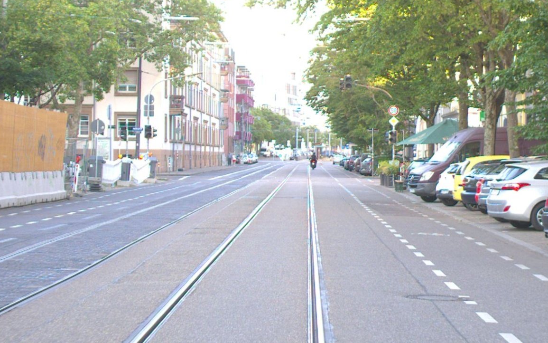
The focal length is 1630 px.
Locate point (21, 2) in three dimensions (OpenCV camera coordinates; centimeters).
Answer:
(-1044, -695, 6768)

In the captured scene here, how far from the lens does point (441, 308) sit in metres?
17.1

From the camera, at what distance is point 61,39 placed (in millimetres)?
62550

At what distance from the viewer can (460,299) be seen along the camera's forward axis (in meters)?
18.4

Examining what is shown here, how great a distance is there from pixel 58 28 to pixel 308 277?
147 feet

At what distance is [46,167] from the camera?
168 ft

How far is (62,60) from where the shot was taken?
67430 millimetres

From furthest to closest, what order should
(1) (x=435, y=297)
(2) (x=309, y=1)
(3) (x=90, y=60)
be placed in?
1. (3) (x=90, y=60)
2. (2) (x=309, y=1)
3. (1) (x=435, y=297)

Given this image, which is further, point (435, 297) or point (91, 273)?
point (91, 273)

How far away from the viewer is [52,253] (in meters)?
25.5

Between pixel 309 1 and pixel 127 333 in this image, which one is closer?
pixel 127 333

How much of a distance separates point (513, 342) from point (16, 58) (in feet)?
172

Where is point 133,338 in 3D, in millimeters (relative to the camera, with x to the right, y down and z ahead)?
(-1176, 1390, 13673)

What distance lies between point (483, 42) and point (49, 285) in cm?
3498

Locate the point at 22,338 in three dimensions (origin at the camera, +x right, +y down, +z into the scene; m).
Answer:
(-2.12, 1.40, 13.75)

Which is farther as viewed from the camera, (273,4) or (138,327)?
(273,4)

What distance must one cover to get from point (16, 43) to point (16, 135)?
18855 mm

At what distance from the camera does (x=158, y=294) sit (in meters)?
18.0

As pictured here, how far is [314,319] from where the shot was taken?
601 inches

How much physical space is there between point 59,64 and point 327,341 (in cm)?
5595

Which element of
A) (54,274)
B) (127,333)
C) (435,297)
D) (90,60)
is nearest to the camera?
(127,333)

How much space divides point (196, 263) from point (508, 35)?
24.8 metres

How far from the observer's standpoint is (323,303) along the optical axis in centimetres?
1695
